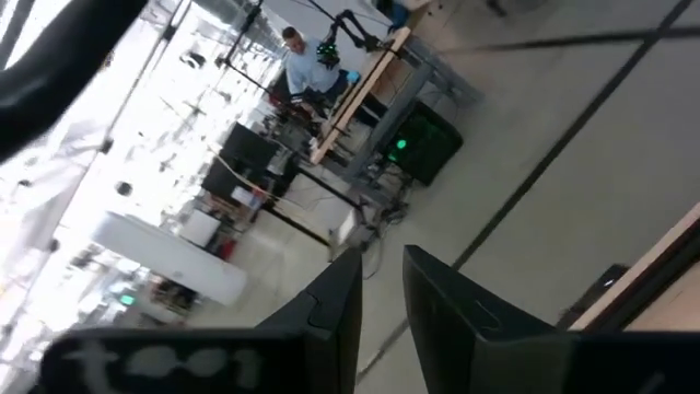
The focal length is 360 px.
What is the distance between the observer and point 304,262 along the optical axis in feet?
13.881

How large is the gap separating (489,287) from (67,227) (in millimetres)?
5095

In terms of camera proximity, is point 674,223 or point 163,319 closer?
point 674,223

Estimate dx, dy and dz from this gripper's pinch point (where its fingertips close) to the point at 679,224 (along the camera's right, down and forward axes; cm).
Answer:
(37.0, 0.9, 29.7)

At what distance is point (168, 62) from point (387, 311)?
373.0 cm

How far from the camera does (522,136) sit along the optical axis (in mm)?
2221

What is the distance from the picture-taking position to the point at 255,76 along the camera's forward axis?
13.615 feet

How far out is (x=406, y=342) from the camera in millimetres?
2109

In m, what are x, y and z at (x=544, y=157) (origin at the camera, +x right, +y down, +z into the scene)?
(1.066, -0.242, 1.961)

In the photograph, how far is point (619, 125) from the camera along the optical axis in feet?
5.390

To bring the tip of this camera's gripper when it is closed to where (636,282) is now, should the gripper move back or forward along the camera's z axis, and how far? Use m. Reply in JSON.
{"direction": "forward", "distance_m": 0.297}

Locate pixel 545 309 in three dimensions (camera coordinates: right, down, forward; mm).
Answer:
(802, 452, 1464)

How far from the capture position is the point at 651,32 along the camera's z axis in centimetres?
178.8

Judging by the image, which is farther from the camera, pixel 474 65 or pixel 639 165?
pixel 474 65

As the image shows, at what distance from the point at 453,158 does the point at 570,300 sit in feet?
5.273

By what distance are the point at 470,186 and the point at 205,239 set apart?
404.3cm

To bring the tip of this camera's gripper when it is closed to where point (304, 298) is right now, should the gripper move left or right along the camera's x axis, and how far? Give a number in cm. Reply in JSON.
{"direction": "left", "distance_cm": 2.0}

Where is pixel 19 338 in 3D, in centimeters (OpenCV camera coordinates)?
(-394.8, 163.6, 416.2)

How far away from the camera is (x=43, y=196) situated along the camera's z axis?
13.111ft

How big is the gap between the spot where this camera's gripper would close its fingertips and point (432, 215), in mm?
2593

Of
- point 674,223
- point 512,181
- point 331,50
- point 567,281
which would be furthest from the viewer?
point 331,50

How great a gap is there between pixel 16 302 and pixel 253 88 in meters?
3.733

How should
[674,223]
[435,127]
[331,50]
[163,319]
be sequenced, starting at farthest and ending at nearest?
[163,319], [331,50], [435,127], [674,223]

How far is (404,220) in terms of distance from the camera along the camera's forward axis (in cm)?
296.3

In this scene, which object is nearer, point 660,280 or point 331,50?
point 660,280

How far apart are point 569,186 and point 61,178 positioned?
5042 mm

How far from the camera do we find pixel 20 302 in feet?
13.575
